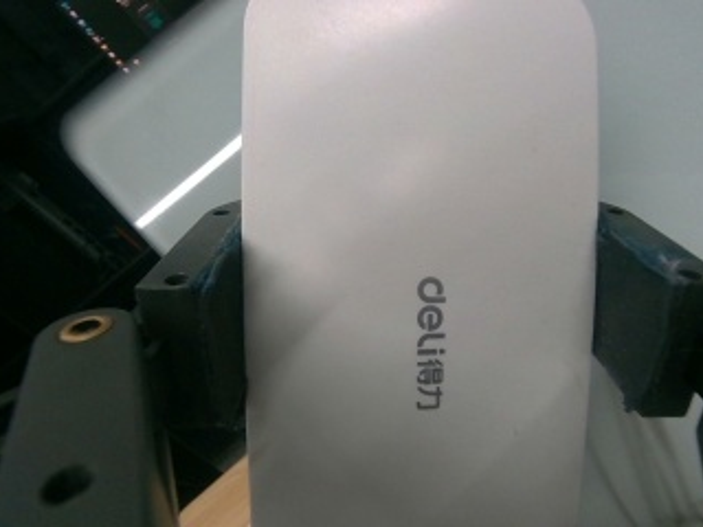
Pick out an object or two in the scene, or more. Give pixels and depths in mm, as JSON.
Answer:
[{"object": "eraser", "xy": [418, 264], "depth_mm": 83}]

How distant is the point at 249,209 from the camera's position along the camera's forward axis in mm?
84

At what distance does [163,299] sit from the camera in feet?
0.223

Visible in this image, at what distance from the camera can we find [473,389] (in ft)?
0.281

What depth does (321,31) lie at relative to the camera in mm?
83

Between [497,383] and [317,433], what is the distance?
0.034 m

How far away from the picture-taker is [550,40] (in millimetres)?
82

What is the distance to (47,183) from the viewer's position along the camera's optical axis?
62.84 inches

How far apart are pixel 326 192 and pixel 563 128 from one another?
4.4cm

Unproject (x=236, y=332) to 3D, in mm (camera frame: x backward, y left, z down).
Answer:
(-81, 19, 12)

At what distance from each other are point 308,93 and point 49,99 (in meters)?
1.730

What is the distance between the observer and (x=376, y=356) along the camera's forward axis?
0.085m

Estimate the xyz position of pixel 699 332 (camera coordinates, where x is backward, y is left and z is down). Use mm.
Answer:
(-62, -48, 10)

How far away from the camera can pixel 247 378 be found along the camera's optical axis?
85 millimetres

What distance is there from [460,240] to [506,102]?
2.6 cm
